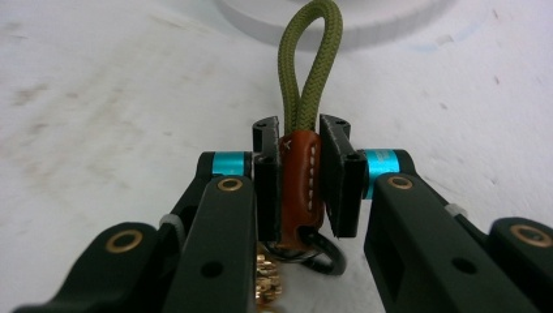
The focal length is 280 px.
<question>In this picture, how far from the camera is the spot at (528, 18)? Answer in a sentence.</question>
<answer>The camera is 5.6 inches from the spot at (528, 18).</answer>
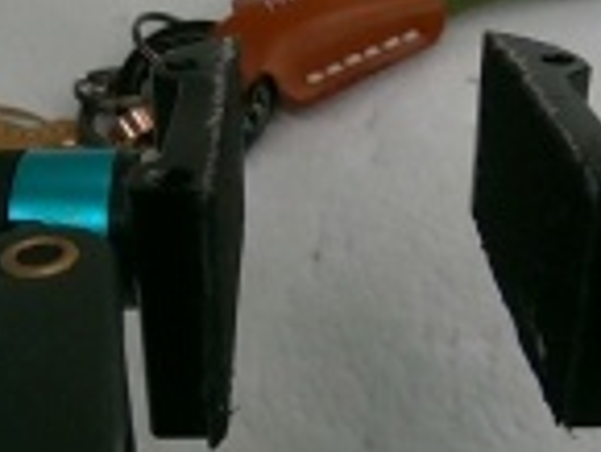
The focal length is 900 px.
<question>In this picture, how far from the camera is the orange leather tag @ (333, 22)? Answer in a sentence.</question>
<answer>The camera is 5.9 inches from the orange leather tag @ (333, 22).</answer>
